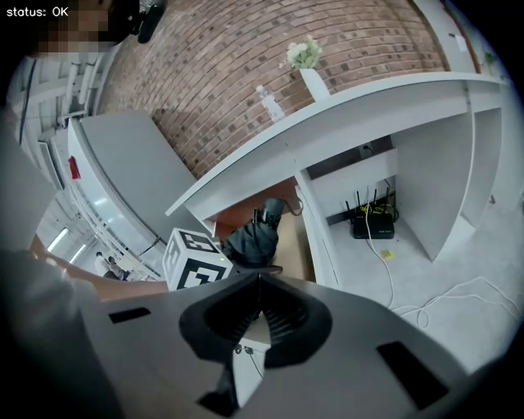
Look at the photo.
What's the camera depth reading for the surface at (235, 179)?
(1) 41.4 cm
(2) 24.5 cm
2
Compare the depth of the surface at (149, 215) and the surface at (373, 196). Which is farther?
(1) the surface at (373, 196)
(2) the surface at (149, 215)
1
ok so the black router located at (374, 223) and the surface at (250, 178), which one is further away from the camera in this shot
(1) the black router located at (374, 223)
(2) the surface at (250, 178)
1
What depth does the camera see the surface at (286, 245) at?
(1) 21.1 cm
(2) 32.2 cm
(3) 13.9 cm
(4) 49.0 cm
2
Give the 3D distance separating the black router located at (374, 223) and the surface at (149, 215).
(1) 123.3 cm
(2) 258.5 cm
1
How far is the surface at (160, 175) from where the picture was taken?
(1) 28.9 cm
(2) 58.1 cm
2
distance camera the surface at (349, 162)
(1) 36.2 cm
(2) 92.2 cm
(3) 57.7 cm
3
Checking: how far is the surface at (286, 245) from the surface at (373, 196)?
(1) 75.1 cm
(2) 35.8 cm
1
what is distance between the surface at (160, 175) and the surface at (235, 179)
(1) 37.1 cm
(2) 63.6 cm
2
